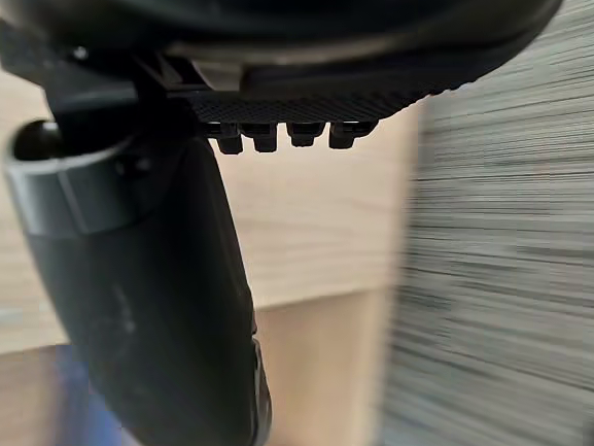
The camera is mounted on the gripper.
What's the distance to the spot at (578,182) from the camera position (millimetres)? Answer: 471mm.
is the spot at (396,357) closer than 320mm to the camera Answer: No.
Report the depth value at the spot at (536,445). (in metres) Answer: 0.486m.
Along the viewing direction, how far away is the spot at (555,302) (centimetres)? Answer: 48.3cm.
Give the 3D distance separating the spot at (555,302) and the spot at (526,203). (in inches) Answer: 6.2in.
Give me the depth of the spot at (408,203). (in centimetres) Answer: 65.2cm.
